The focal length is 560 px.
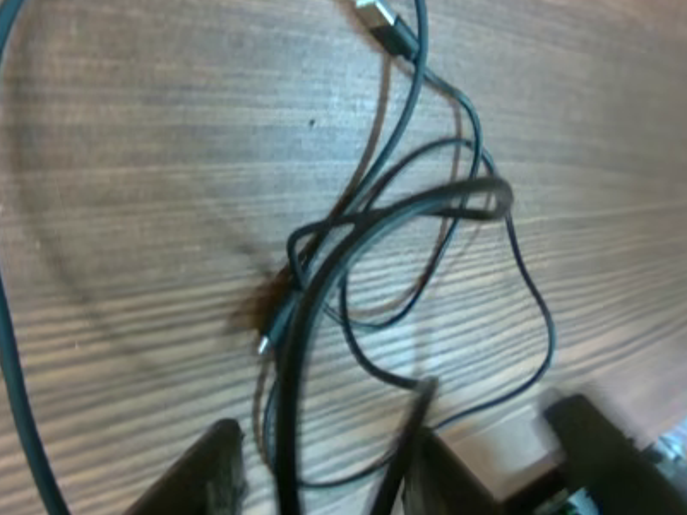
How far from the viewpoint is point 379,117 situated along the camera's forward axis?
23.9cm

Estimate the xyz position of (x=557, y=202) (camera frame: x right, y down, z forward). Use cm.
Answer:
(13.2, -3.4, 34.7)

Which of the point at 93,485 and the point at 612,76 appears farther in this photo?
the point at 612,76

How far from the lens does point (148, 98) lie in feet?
0.582

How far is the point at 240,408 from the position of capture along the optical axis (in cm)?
24.0

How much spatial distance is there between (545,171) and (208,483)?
0.303 metres

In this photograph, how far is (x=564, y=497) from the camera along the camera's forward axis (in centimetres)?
44.1

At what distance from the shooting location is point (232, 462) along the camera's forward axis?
8.3cm

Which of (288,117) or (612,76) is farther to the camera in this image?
(612,76)

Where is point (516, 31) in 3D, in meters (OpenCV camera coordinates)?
(0.086, -0.113, 0.278)

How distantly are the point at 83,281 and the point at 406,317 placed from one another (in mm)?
163

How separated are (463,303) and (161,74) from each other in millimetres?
207

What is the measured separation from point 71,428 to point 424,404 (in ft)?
0.637

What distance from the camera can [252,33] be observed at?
193 mm

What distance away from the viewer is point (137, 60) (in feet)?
0.565

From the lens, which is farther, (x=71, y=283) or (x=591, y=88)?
(x=591, y=88)

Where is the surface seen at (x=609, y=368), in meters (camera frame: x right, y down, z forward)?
(0.225, 0.094, 0.475)

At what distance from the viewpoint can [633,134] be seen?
0.381 m

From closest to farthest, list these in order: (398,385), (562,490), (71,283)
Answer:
(71,283), (398,385), (562,490)

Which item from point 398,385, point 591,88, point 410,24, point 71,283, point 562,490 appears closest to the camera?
point 71,283

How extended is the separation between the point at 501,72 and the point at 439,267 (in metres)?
0.104

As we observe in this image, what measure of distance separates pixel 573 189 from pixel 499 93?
0.104 metres

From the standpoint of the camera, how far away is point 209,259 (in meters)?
0.209
